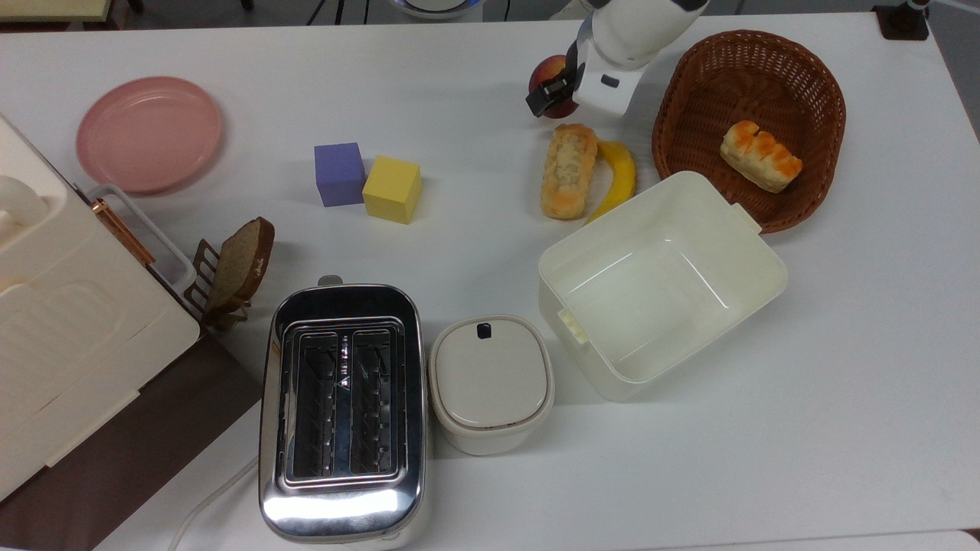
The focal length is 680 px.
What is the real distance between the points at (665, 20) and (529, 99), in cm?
27.6
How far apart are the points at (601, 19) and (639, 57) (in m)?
0.060
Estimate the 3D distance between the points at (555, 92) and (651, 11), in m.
0.257
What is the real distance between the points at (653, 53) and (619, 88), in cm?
5.2
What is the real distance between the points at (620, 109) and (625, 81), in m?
0.032
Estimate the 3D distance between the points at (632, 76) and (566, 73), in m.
0.106
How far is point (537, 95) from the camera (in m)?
0.900
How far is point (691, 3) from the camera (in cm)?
66.6
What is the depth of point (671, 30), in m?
0.696
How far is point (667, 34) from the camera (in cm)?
70.2
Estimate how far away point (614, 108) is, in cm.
79.6
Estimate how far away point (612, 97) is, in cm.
79.2
